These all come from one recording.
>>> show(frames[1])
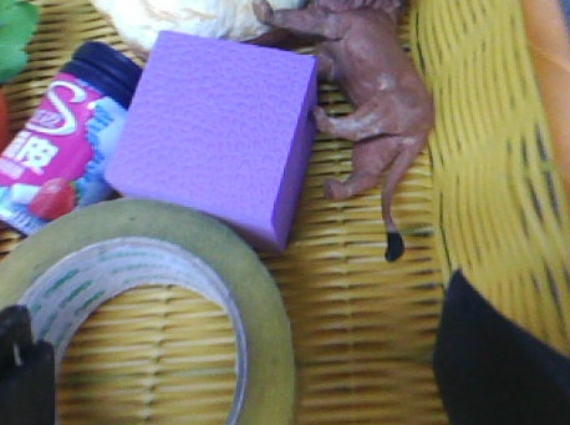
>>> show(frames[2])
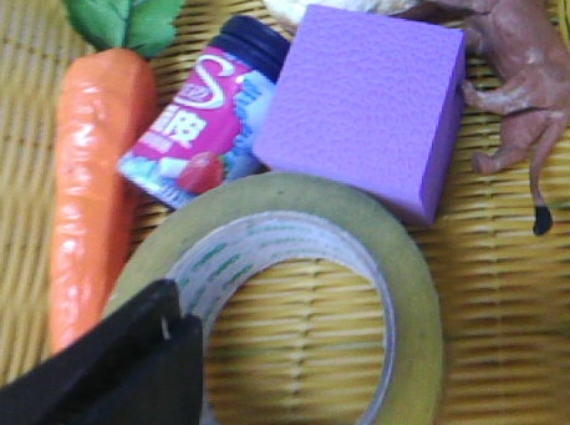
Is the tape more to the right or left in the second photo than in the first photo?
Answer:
right
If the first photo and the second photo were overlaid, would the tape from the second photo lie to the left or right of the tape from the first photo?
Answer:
right
